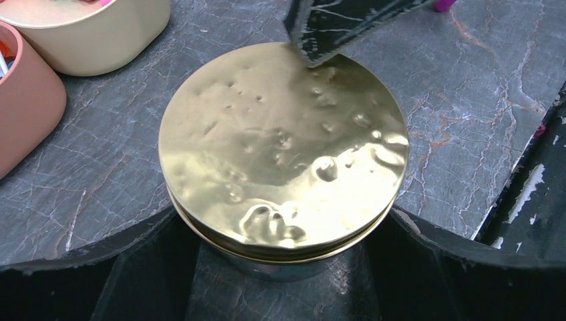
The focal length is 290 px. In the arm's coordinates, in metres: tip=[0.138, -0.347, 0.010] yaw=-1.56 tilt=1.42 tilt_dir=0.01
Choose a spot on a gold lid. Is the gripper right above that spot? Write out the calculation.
Gold lid: at (284, 142)
Where the gripper would land: (283, 197)
Gap right in the picture ≈ 0.000 m
Gap up in the picture ≈ -0.009 m (measured parallel to the ground, though from here the point appears above the landing spot)
Picture right, in the arm's axes = (cos(yaw), sin(yaw)) = (cos(-1.56), sin(-1.56)) = (0.011, -1.000)
Picture up, in the arm's axes = (-sin(yaw), cos(yaw)) = (1.000, 0.011)
Move = gap right * picture right + gap up * picture up = 0.000 * (0.011, -1.000) + (-0.009) * (1.000, 0.011) = (-0.009, 0.000) m
Target = tip + move = (0.138, -0.347) + (-0.009, 0.000) = (0.129, -0.347) m
Distance to move = sqrt((-0.009)^2 + 0.000^2) = 0.009 m
Lined up (within 0.02 m)? 0.009 < 0.02, so yes
